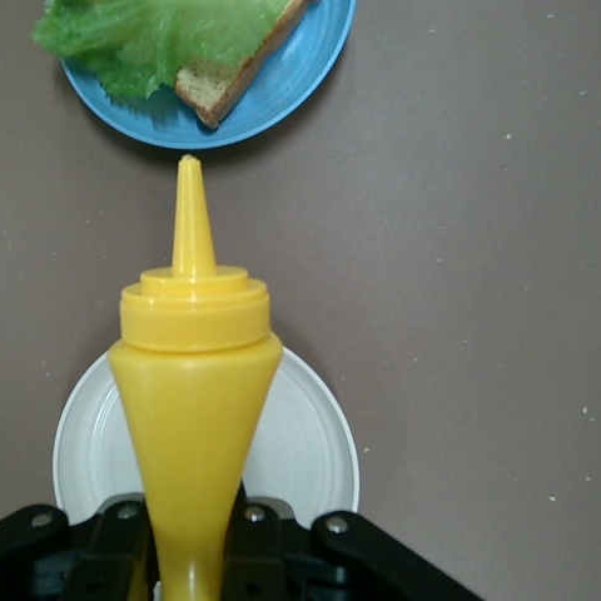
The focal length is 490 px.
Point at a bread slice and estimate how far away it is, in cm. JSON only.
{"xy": [207, 88], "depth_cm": 30.8}
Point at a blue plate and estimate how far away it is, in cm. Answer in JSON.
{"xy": [159, 119], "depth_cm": 32.4}
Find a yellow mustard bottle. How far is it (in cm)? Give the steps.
Position in the image: (195, 356)
Edge pixels: (107, 360), (264, 400)
Apparent size = √((264 − 107)² + (400 − 360)²) = 162 px
True size ≈ 3.8 cm
Distance = focal length × true size / apparent size = 490 × 3.8 / 162 = 11.5 cm
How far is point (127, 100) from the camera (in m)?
0.324
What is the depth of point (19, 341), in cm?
35.1
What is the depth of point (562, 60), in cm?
29.7
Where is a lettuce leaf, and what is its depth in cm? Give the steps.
Position in the image: (134, 44)
Edge pixels: (44, 48), (257, 48)
Apparent size = 257 − 44 = 213 px
True size ≈ 13.4 cm
Distance = focal length × true size / apparent size = 490 × 13.4 / 213 = 30.8 cm
